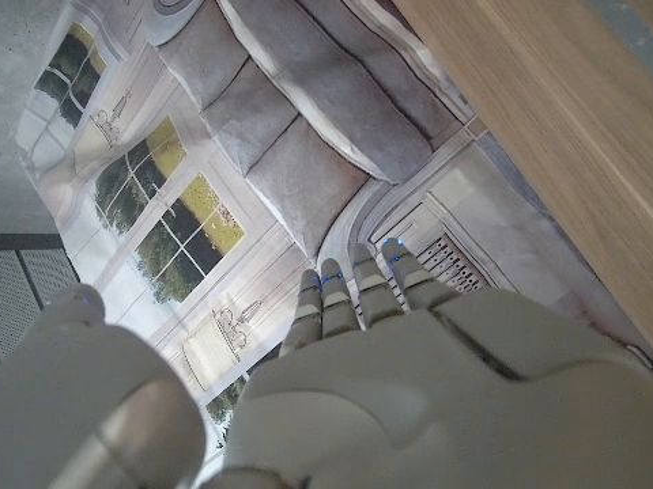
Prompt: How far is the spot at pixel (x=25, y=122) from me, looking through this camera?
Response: 73.1 cm

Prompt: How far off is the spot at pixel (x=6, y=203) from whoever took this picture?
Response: 106.8 cm

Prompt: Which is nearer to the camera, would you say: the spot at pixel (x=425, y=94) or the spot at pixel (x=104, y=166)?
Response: the spot at pixel (x=425, y=94)

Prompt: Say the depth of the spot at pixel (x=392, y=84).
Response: 50.5 cm

